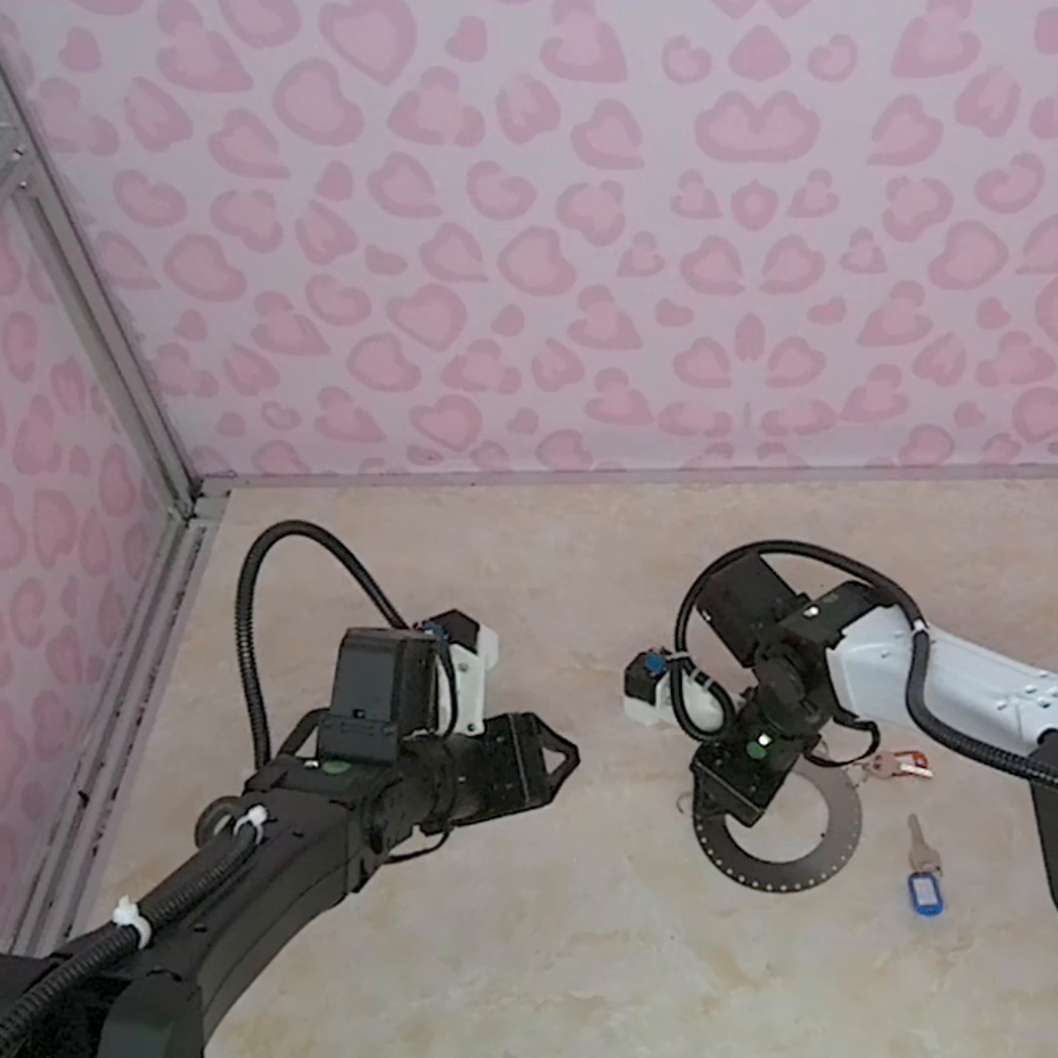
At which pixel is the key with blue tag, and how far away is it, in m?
(926, 897), 0.926 m
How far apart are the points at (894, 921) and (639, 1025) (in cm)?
21.1
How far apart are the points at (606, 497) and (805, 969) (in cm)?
51.9
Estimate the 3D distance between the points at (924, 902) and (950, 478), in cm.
48.5
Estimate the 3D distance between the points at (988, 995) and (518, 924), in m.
0.361
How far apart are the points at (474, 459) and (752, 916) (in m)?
0.572
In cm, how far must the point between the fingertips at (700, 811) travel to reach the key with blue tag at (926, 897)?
19.1
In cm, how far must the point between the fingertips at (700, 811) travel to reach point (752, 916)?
9.5
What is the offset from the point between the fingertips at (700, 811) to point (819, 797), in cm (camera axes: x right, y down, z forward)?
10.0, -0.8, 2.0
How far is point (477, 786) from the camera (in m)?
0.787
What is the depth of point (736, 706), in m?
0.893
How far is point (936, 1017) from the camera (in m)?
0.881
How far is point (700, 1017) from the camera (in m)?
0.880
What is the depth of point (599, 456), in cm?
124.3
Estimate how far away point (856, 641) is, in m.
0.737
